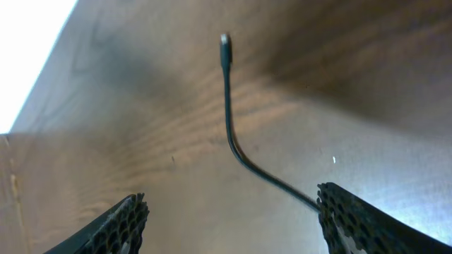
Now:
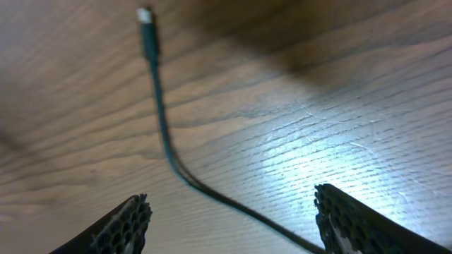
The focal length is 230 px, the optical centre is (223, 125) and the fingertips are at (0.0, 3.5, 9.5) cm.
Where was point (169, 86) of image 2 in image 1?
[235, 85]
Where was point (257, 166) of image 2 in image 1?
[296, 149]
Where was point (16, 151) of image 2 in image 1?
[124, 146]
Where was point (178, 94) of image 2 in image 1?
[241, 90]
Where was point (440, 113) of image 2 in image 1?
out of view
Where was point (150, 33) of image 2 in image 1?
[226, 49]
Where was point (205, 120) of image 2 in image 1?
[259, 108]
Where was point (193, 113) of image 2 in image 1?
[250, 103]
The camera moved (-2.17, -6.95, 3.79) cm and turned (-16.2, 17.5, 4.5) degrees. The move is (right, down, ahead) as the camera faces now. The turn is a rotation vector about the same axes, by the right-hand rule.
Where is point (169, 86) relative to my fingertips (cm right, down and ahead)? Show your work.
In image 1: (235, 85)
Lens distortion: small
Without the rotation = (235, 85) rotated by (16.2, -17.5, -4.5) degrees = (154, 11)
Disparity in y = 11 - 86 = -75 px
Pixels from centre = 11 - 125 = -114 px
Depth = (focal length * move down - pixels from centre * move ahead) / disparity = (230 * (-6.95) - (-114) * 3.79) / (-75) = (-1598.5 - (-432.06)) / (-75) = -1166.44 / (-75) = 15.6 cm
Right of the camera = (x - centre x) * depth / focal length = (169 - 223) * 15.6 / 230 = -3.7 cm
Down from the camera = (y - centre y) * depth / focal length = (86 - 125) * 15.6 / 230 = -2.6 cm
Offset = (right, down, depth) - fingertips = (-3.7, -2.6, 15.6) - (0.0, 3.5, 9.5) = (-3.7, -6.1, 6.1) cm
Would closing now pinch that exact spot? no
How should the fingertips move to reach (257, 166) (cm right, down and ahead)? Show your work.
In image 1: (296, 149)
Lens distortion: small
Without the rotation = (296, 149) rotated by (16.2, -17.5, -4.5) degrees = (223, 80)
Disparity in y = 80 - 166 = -86 px
Pixels from centre = 80 - 125 = -45 px
Depth = (focal length * move down - pixels from centre * move ahead) / disparity = (230 * (-6.95) - (-45) * 3.79) / (-86) = (-1598.5 - (-170.55)) / (-86) = -1427.95 / (-86) = 16.6 cm
Right of the camera = (x - centre x) * depth / focal length = (257 - 223) * 16.6 / 230 = 2.5 cm
Down from the camera = (y - centre y) * depth / focal length = (166 - 125) * 16.6 / 230 = 3.0 cm
Offset = (right, down, depth) - fingertips = (2.5, 3.0, 16.6) - (0.0, 3.5, 9.5) = (2.5, -0.5, 7.1) cm
Would closing now pinch that exact spot? no
